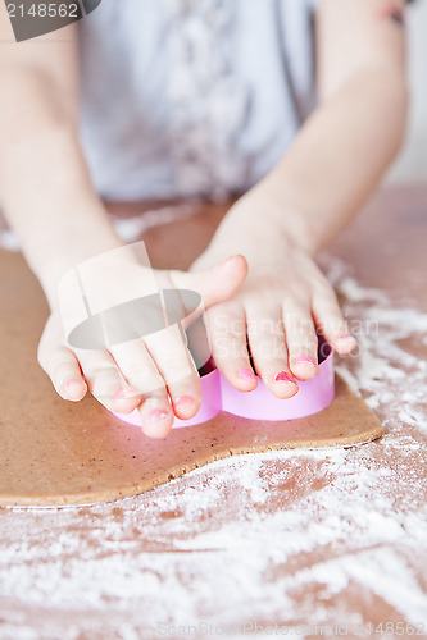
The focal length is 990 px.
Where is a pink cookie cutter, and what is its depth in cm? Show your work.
Pixel: (258, 398)
Edge pixels: (117, 416), (332, 385)
Size in the image = sqrt((332 - 117)^2 + (416 - 385)^2) = 217 px
True size ≈ 10.0 cm
Depth = focal length * true size / size in the image = 990 * 10.0 / 217 = 45.6 cm
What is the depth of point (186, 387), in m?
0.44
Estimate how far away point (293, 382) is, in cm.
44.6
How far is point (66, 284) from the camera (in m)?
0.50
